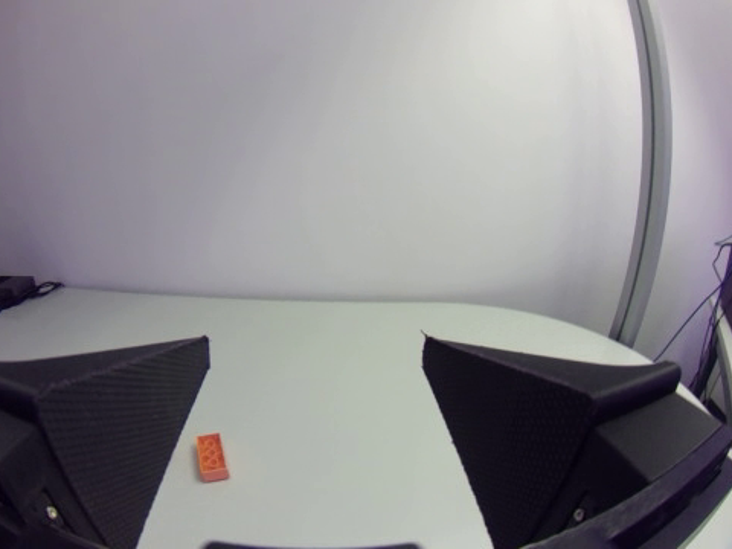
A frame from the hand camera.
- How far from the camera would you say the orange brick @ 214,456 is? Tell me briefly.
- 0.340 metres.
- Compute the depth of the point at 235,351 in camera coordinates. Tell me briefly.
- It's 0.586 metres away.
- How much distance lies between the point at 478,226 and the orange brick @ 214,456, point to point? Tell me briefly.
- It's about 0.672 metres.
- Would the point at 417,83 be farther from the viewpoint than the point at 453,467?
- Yes
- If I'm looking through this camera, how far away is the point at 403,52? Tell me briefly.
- Its depth is about 0.612 metres.
